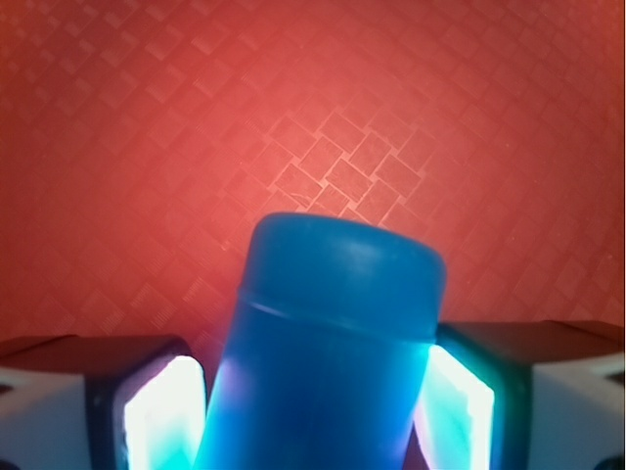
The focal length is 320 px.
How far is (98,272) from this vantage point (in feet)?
0.26

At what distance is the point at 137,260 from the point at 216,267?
0.02 m

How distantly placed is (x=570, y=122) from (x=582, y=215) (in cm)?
2.8

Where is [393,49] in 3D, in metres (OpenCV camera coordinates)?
(0.027, -0.052, 0.086)

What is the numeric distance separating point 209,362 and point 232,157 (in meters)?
0.05

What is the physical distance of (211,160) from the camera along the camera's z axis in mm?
81

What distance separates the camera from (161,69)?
8.3 centimetres

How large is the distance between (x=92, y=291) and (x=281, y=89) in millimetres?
70

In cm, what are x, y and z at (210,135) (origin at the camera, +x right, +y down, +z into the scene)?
(-2.2, -2.7, 8.2)

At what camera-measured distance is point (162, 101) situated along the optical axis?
3.23 inches

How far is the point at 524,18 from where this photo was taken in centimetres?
8.9

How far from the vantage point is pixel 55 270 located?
0.08 metres

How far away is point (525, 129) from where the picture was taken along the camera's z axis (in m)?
0.09

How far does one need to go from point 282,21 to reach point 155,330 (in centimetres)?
8.8

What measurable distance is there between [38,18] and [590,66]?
6.64 inches

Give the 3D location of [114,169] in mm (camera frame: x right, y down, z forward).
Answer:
(-46, -18, 80)

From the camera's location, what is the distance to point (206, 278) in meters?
0.08

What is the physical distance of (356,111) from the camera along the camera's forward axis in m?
0.08
